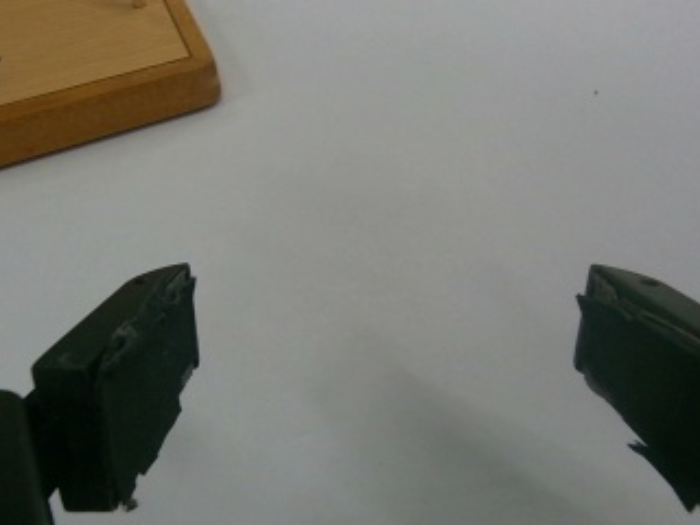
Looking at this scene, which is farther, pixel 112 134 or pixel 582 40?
pixel 582 40

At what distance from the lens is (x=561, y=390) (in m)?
0.137

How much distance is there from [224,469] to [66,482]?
0.066 m

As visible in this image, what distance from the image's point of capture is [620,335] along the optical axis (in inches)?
3.16

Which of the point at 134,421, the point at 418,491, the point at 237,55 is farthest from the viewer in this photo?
the point at 237,55

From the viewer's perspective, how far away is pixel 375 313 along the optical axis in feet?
0.495

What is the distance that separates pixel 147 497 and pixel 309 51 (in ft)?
0.662

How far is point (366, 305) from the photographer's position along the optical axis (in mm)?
153

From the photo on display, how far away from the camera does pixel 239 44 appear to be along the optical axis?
9.30 inches

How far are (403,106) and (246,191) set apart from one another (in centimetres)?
8.1

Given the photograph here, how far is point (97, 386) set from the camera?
0.201ft

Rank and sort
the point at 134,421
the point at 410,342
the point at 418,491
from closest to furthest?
1. the point at 134,421
2. the point at 418,491
3. the point at 410,342

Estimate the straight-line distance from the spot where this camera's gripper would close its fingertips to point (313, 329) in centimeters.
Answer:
4.3

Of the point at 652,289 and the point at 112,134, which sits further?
the point at 112,134

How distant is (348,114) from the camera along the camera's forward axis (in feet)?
0.676

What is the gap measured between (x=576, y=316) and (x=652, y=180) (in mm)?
74

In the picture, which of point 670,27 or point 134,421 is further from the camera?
point 670,27

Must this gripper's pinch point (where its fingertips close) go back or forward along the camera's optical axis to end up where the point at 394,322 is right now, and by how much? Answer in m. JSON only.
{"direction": "forward", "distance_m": 0.037}

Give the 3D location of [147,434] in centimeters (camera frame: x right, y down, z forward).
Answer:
(-3.1, 2.7, 7.3)

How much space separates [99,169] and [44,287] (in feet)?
0.182

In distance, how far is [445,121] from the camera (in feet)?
0.667

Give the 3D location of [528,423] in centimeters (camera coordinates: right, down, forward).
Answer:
(4.9, 4.5, 13.2)

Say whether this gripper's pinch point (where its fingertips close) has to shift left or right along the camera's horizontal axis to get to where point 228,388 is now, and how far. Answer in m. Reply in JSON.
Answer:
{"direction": "left", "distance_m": 0.043}

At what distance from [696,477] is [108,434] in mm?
81

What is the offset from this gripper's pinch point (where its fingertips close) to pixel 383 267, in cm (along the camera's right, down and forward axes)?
(0.4, -0.5, 4.8)

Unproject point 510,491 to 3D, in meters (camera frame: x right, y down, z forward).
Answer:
(0.041, 0.059, 0.122)

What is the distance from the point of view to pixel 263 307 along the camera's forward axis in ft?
0.501
